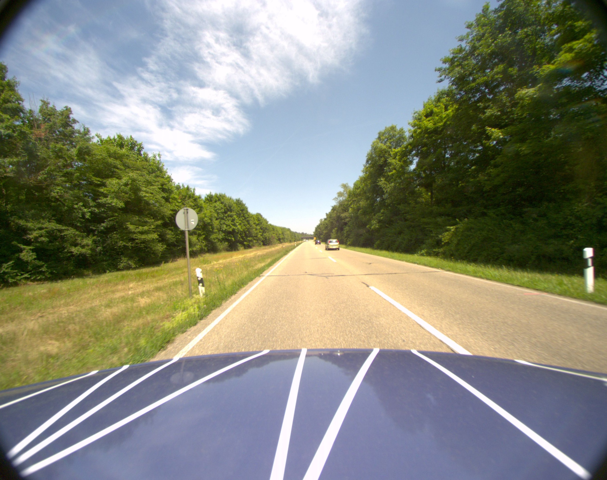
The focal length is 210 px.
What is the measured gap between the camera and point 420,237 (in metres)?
18.9

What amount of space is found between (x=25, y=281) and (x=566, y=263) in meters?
27.6

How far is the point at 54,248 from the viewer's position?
1390 centimetres

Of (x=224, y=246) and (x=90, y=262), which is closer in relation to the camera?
(x=90, y=262)

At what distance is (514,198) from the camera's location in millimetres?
12663

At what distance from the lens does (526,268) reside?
33.3ft

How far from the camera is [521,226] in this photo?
11.3 meters

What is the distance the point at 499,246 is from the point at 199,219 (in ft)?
120

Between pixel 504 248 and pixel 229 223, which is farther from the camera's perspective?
pixel 229 223

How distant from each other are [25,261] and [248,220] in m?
47.5

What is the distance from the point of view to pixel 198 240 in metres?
33.1

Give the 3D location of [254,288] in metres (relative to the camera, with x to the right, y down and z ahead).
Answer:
(-1.74, 1.62, 7.44)

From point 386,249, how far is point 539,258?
14.9m

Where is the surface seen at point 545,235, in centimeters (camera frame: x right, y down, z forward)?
(1029, -28, 911)

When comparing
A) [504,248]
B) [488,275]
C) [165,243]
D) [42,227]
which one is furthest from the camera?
[165,243]

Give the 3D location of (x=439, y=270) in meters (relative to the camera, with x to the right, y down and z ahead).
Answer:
(6.18, 1.28, 9.79)

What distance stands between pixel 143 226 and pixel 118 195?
306 centimetres

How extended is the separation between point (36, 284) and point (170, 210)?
14744 mm

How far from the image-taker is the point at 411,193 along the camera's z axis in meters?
28.2

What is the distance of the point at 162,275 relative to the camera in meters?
13.9

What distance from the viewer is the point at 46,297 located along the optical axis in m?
9.01

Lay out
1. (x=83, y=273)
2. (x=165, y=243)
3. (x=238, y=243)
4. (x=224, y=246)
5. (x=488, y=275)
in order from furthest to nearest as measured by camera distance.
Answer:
(x=238, y=243)
(x=224, y=246)
(x=165, y=243)
(x=83, y=273)
(x=488, y=275)

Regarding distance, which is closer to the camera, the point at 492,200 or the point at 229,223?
the point at 492,200
